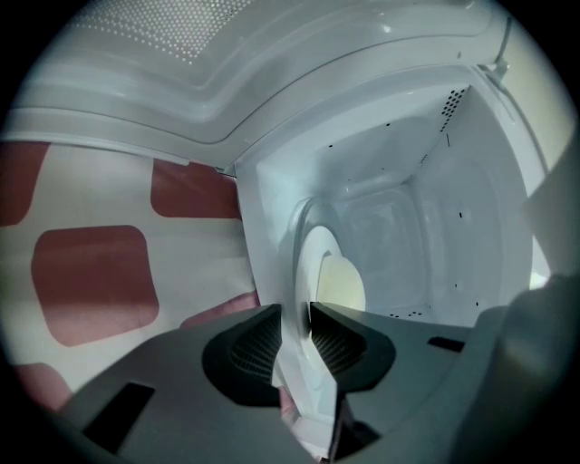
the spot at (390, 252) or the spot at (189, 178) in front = spot at (189, 178)
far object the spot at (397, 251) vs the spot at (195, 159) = spot at (397, 251)
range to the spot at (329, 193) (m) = 0.25
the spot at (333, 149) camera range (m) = 0.14
